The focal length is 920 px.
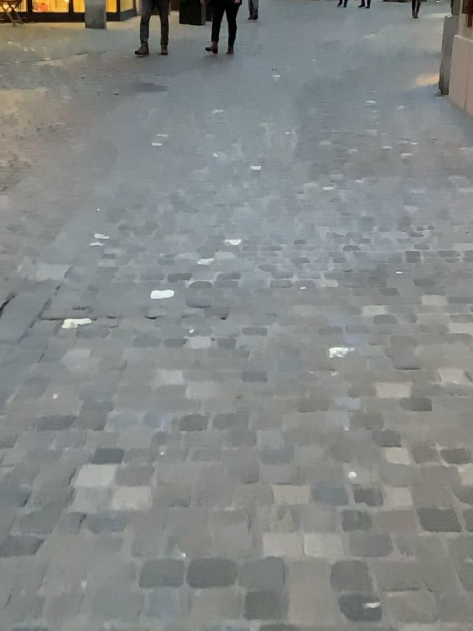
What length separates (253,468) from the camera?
2.47 meters

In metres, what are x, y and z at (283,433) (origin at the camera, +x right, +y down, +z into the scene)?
(0.13, 0.33, 2.64)

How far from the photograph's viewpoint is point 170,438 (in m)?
2.64

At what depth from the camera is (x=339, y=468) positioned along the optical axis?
8.04 ft

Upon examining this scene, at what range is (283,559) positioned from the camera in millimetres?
2089

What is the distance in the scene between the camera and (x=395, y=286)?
3738 millimetres

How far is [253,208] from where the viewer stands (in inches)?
191

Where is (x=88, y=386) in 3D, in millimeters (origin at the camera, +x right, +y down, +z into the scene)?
(-468, 222, 2963)

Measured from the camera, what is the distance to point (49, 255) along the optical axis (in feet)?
13.7

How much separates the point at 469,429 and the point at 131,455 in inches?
37.4

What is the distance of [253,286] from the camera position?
3791 mm

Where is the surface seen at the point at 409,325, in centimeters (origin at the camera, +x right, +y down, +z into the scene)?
(63, 4, 336)

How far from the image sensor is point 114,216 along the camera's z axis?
15.5ft
